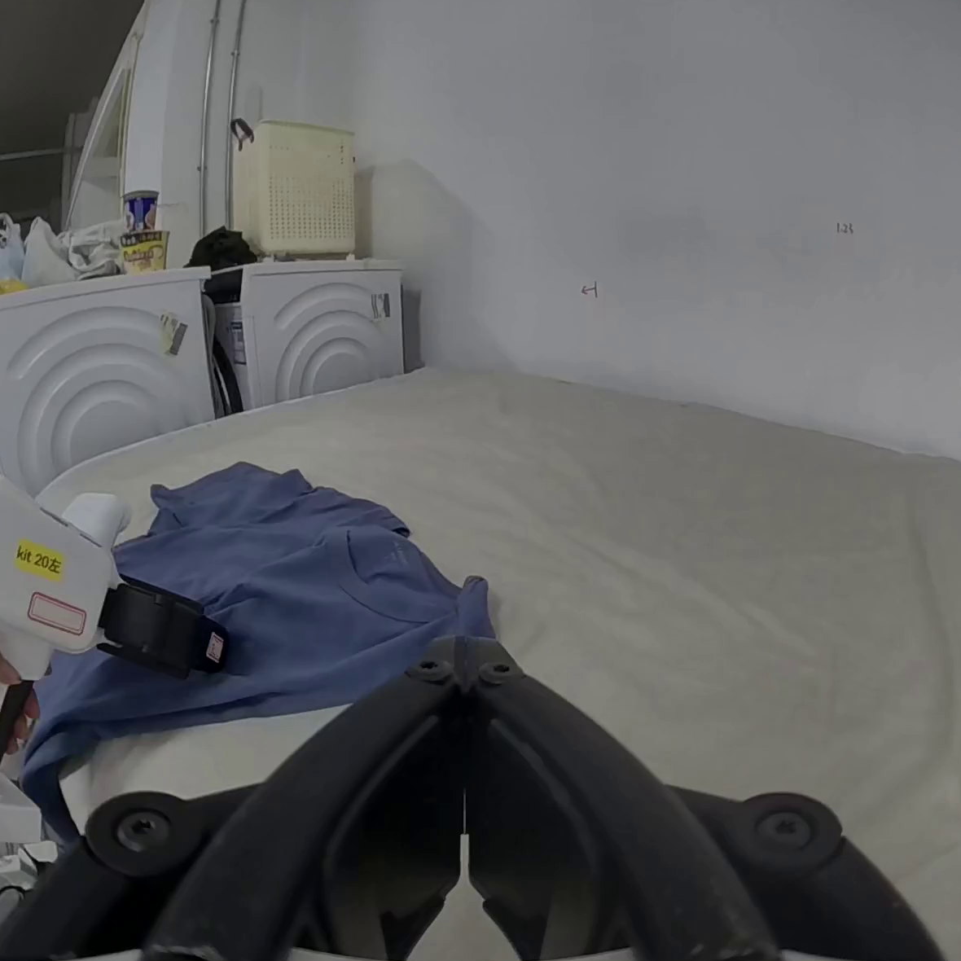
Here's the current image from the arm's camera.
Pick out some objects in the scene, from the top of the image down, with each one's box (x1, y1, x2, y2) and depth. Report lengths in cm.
1. beige plastic basket: [232, 121, 355, 255]; 126.5 cm
2. black cloth: [187, 227, 257, 270]; 117.9 cm
3. white washing machine: [208, 260, 403, 410]; 113.4 cm
4. blue shirt: [21, 463, 494, 839]; 33.9 cm

